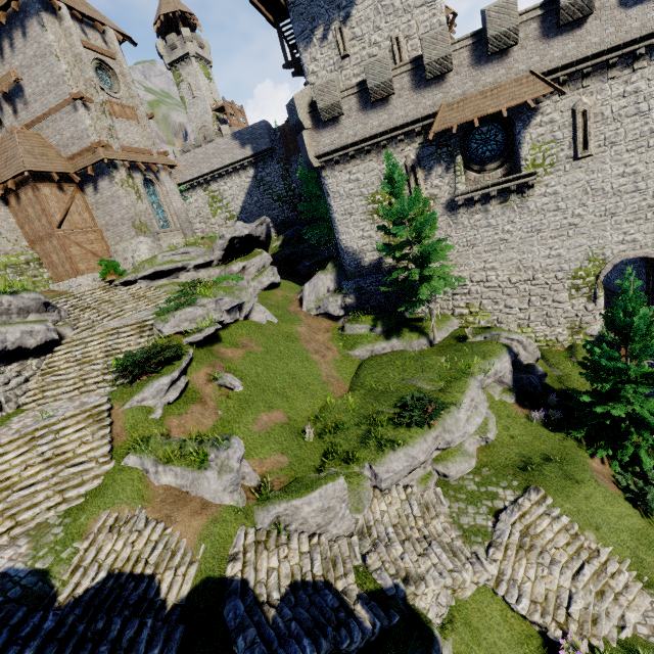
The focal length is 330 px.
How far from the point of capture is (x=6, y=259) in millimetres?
20469

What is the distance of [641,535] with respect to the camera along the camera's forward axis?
37.6 ft

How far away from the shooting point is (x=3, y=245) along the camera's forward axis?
2064 cm

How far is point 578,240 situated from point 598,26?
981 centimetres

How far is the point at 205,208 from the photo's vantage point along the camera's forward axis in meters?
38.8

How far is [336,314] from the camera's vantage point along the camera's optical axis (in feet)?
74.4

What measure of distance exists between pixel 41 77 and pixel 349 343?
84.4 feet

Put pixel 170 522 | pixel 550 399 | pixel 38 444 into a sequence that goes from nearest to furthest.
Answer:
1. pixel 170 522
2. pixel 38 444
3. pixel 550 399

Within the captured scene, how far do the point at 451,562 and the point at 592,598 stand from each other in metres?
4.36

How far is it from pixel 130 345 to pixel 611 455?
71.5 feet

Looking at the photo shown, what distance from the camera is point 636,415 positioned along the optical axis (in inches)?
501

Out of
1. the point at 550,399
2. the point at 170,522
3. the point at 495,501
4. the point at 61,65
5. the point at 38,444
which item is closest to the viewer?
the point at 170,522

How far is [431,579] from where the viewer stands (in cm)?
970

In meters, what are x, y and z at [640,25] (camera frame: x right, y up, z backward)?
(14.08, 13.57, -14.70)

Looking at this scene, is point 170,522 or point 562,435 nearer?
point 170,522

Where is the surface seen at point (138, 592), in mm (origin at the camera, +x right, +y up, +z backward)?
(-4631, -6513, -8031)

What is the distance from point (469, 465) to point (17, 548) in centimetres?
1526

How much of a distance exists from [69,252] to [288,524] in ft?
72.1

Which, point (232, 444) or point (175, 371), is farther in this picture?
point (175, 371)

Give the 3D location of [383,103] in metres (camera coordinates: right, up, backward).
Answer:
(3.21, 12.63, -18.50)

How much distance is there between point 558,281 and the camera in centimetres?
1952

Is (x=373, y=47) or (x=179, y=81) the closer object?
(x=373, y=47)

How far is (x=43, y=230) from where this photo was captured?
69.3ft
